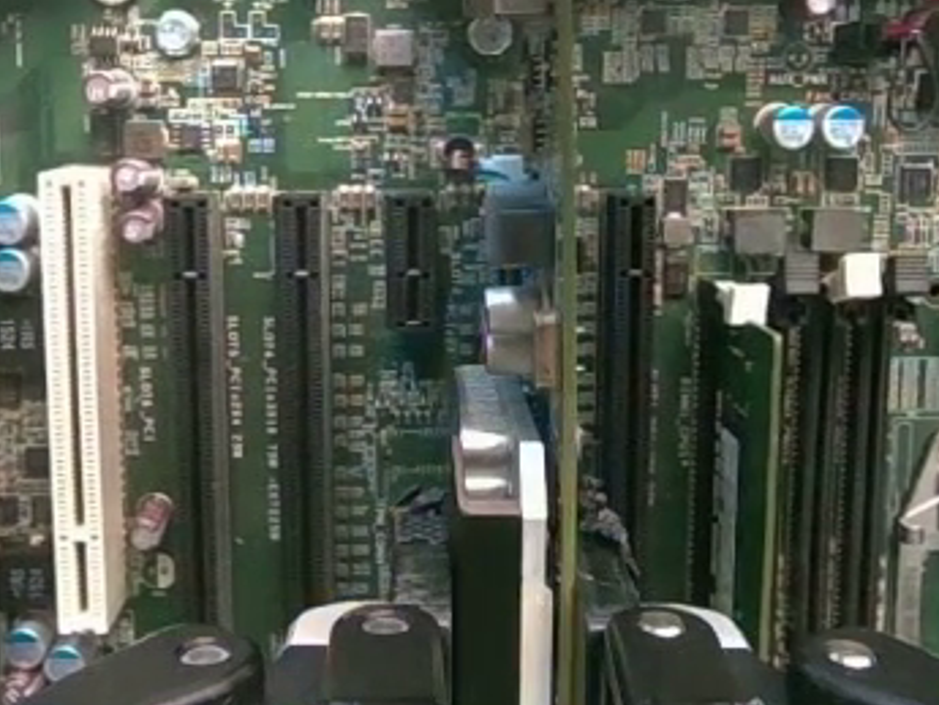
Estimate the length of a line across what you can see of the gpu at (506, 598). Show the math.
Physical span ~ 1.2 cm
Edge pixels: (452, 600), (550, 597)
Apparent span = sqrt((550 - 452)**2 + (600 - 597)**2) = 98 px
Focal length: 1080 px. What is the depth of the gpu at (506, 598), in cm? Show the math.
Depth = focal length * physical span / apparent span = 1080 * 1.2 / 98 = 13.2 cm
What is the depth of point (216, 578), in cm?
20.9
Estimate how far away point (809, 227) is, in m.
0.206
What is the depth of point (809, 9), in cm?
19.5
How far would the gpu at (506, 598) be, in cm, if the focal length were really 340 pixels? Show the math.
Depth = focal length * physical span / apparent span = 340 * 1.2 / 98 = 4.2 cm
